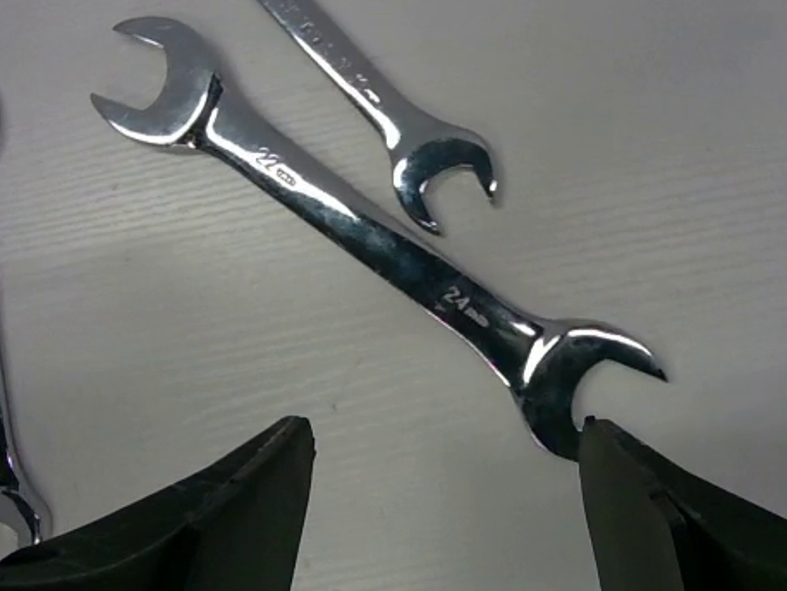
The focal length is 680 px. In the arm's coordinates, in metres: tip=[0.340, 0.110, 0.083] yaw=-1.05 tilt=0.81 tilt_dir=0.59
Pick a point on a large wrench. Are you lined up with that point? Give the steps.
Large wrench: pixel (542, 358)
Going straight down, the gripper lands at: (465, 389)
Error right in the picture: about 0.026 m
Error up in the picture: about 0.011 m
Picture right, in the arm's axes = (cos(yaw), sin(yaw)) = (cos(-1.05), sin(-1.05)) = (0.498, -0.867)
Picture up, in the arm's axes = (-sin(yaw), cos(yaw)) = (0.867, 0.498)
Move = error right * picture right + error up * picture up = 0.026 * (0.498, -0.867) + 0.011 * (0.867, 0.498) = (0.022, -0.017) m
Goal = tip + move = (0.340, 0.110) + (0.022, -0.017) = (0.362, 0.093) m
Distance to move = sqrt(0.022^2 + (-0.017)^2) = 0.028 m
Lined up (within 0.02 m)? 0.028 >= 0.02, so no
